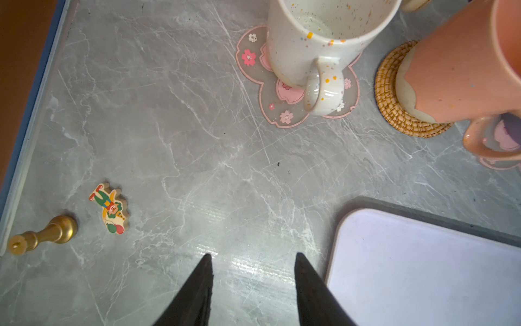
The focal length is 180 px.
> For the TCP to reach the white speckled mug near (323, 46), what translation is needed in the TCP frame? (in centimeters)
Right 4.7 cm, then up 9.7 cm, then forward 8.2 cm.
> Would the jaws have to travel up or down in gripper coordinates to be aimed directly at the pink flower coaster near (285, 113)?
Up.
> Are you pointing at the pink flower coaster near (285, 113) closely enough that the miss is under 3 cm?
No.
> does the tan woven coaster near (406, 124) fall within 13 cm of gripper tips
No.
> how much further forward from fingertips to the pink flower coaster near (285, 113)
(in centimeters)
15.2 cm.
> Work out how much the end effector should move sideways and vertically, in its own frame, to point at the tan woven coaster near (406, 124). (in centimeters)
Right 17.7 cm, then up 2.7 cm.
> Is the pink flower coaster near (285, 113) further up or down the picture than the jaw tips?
Up.
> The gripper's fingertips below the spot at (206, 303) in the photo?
No.
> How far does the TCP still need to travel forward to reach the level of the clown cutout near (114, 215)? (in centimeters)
9.5 cm.
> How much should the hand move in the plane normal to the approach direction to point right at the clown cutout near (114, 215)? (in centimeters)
Left 15.8 cm, then down 5.7 cm.
